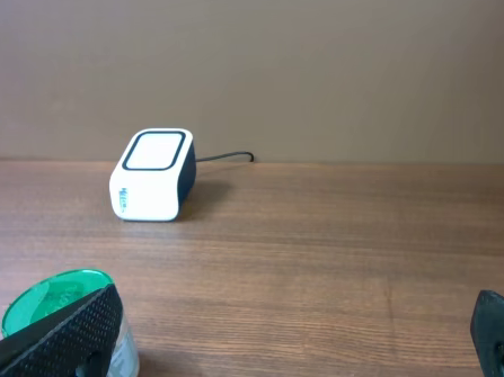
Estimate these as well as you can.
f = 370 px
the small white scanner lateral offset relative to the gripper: Left by 18.4 centimeters.
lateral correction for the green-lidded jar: Left.
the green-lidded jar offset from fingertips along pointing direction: 12.2 centimeters.
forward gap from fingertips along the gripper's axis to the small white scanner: 34.9 centimeters.
